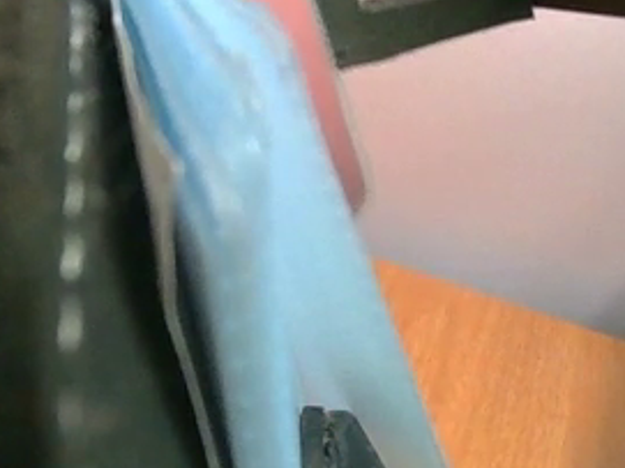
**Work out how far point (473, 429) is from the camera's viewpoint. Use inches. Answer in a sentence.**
It's 23.1 in away.

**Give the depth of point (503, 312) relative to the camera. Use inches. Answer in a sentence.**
Its depth is about 28.7 in.

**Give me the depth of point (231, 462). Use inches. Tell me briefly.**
Estimated at 2.5 in.

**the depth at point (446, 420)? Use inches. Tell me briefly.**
Looks like 23.2 in.

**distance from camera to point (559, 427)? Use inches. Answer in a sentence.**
I'd estimate 23.9 in.

